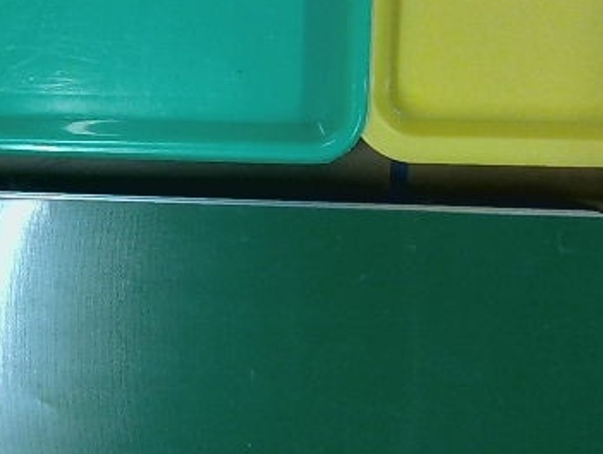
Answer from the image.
Of the surface at (418, 263) and the surface at (124, 159), the lower depth value goes to the surface at (418, 263).
Of the surface at (258, 176) and the surface at (69, 241), the lower depth value goes to the surface at (69, 241).
In camera coordinates, the surface at (207, 78) has a depth of 44.5 cm.
In camera coordinates, the surface at (244, 18) has a depth of 44.1 cm.
From the lens, the surface at (509, 52) is about 44.6 cm away.
Taking depth into account, the surface at (258, 176) and the surface at (244, 18) are 8.8 cm apart.
